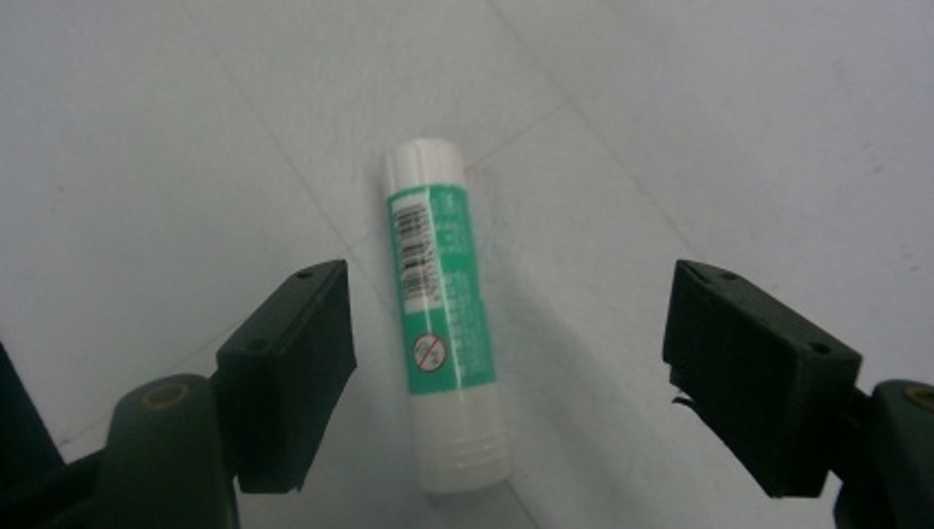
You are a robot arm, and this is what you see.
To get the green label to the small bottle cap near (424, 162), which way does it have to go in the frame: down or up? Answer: Up.
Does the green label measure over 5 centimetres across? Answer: No.
